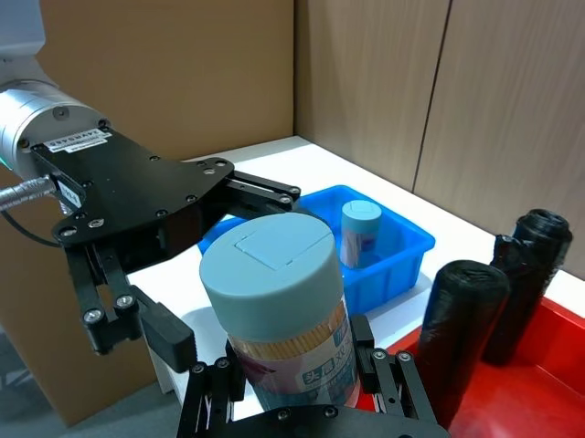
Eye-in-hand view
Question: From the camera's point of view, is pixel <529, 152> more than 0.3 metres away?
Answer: yes

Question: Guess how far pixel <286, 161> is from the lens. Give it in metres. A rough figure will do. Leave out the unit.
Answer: 0.80

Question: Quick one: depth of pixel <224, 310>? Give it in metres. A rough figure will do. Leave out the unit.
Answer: 0.11

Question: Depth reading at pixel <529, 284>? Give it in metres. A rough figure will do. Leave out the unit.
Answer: 0.30

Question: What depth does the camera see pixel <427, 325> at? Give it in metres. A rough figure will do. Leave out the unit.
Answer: 0.25

